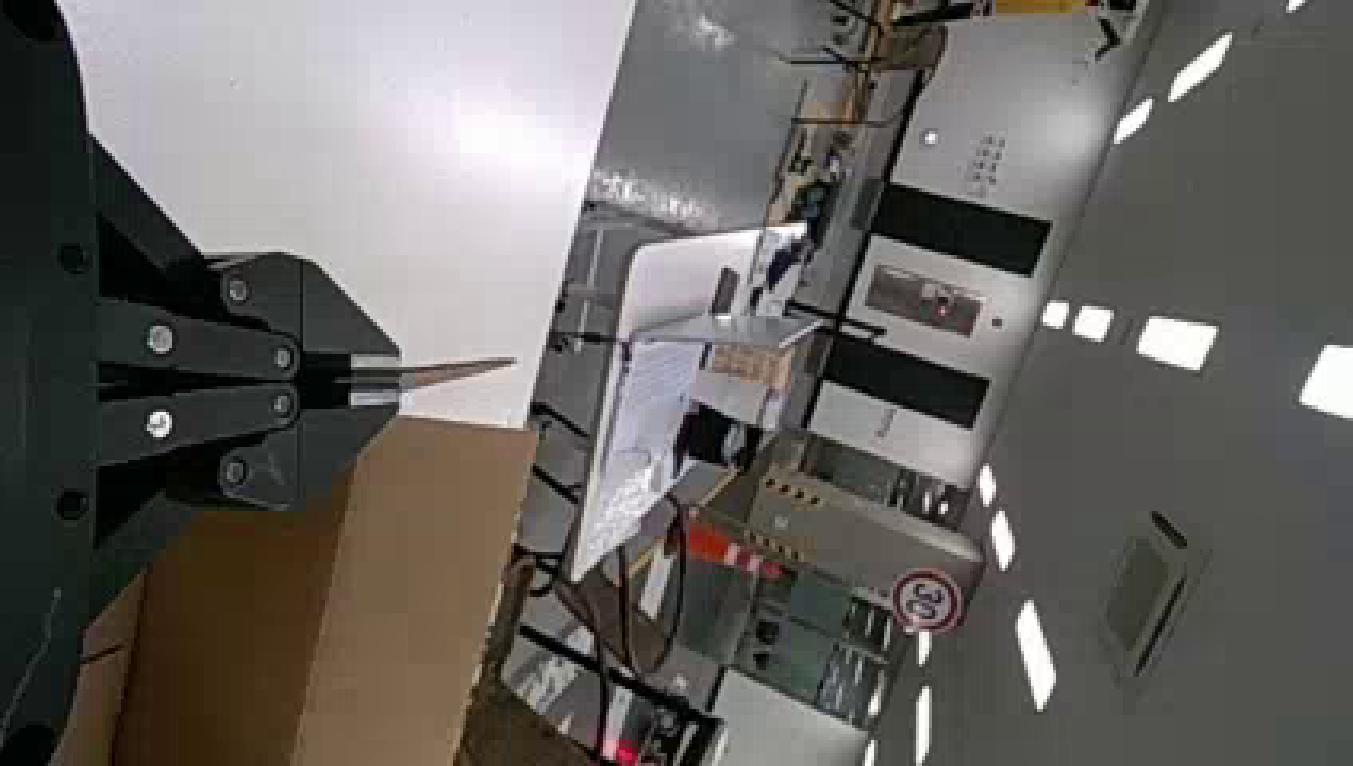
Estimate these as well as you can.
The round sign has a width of 0.44 m.
